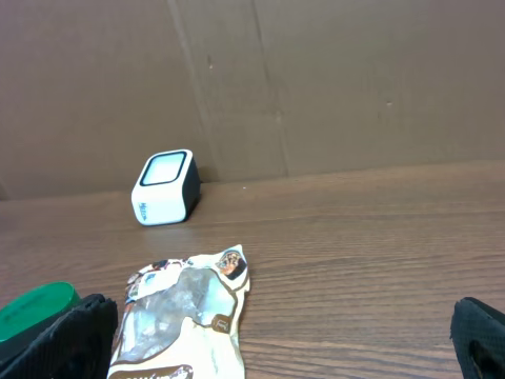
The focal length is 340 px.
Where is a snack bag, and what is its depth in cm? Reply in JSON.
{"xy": [184, 303], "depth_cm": 34.2}
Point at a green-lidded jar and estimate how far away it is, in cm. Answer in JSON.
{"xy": [52, 298], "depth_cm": 29.3}
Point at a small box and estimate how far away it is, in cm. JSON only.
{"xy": [165, 191], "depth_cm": 54.7}
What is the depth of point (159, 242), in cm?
51.9
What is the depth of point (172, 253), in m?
0.484
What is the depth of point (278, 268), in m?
0.409
